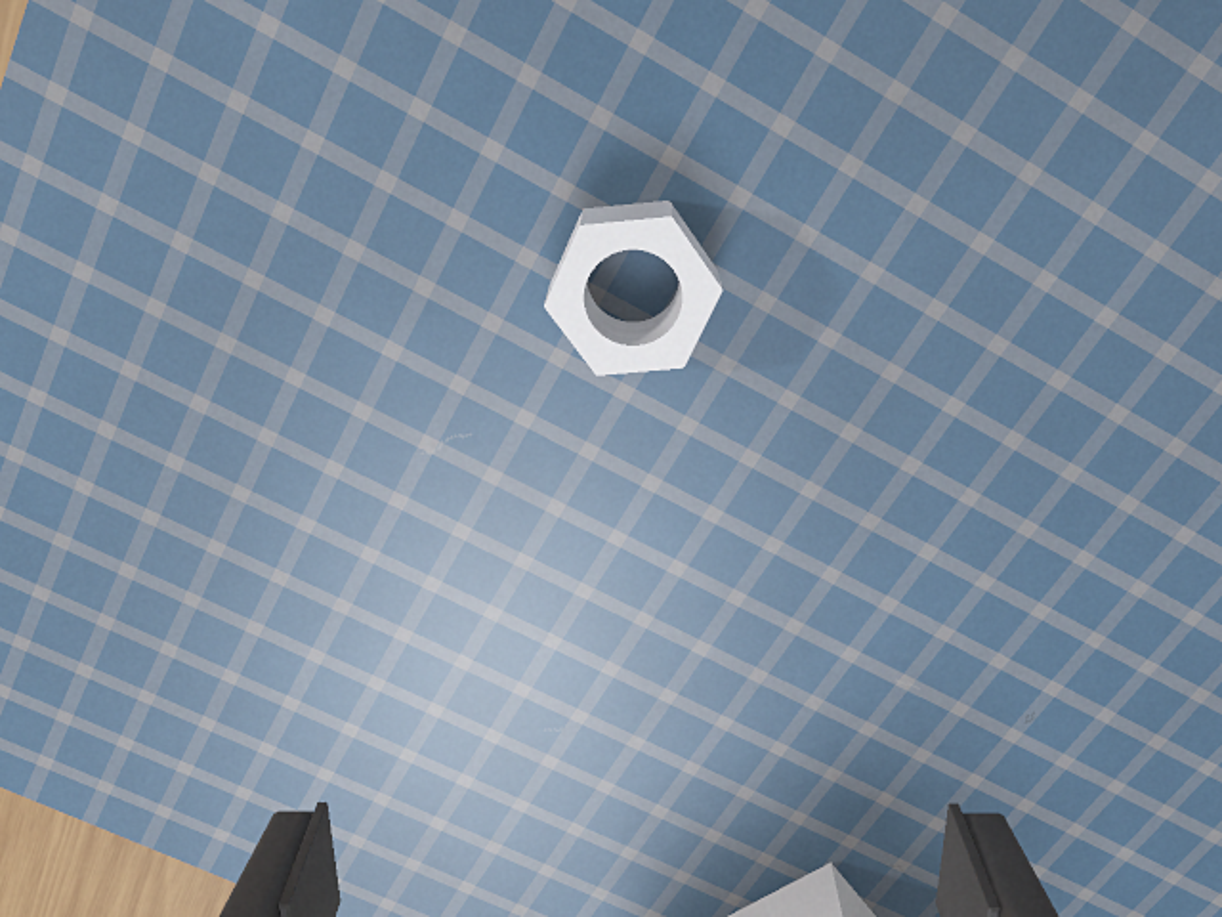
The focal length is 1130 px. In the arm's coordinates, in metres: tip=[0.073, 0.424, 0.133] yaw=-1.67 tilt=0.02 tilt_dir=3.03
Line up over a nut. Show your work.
Nut: at (642, 337)
Spot straight below the gripper: (634, 457)
Error right in the image: about 0.001 m
Error up in the image: about 0.026 m
Image right, in the arm's axes = (cos(yaw), sin(yaw)) = (cos(-1.67), sin(-1.67)) = (-0.099, -0.995)
Image up, in the arm's axes = (-sin(yaw), cos(yaw)) = (0.995, -0.099)
Move = error right * image right + error up * image up = 0.001 * (-0.099, -0.995) + 0.026 * (0.995, -0.099) = (0.026, -0.004) m
New position = tip + move = (0.073, 0.424) + (0.026, -0.004) = (0.099, 0.420) m
Distance to move = sqrt(0.026^2 + (-0.004)^2) = 0.026 m
Lined up to begin with (within 0.02 m)? 0.026 >= 0.02, so no
